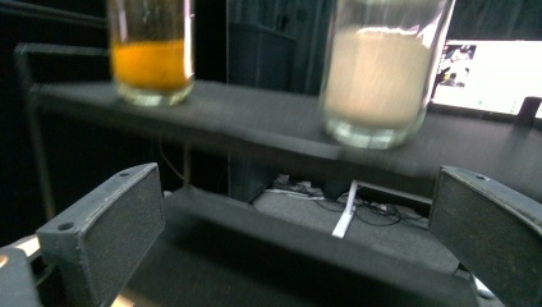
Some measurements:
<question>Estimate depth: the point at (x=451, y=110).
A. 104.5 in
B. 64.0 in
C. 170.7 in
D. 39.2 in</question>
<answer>B</answer>
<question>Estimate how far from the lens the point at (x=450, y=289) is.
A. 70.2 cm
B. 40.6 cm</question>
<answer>B</answer>
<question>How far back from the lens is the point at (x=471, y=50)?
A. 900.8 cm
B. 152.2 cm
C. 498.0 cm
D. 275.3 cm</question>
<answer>B</answer>
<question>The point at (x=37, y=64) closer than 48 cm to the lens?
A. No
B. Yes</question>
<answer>A</answer>
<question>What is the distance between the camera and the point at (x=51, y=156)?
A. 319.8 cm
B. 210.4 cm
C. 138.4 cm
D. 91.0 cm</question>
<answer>D</answer>
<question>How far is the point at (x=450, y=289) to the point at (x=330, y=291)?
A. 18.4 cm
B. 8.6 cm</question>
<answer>A</answer>
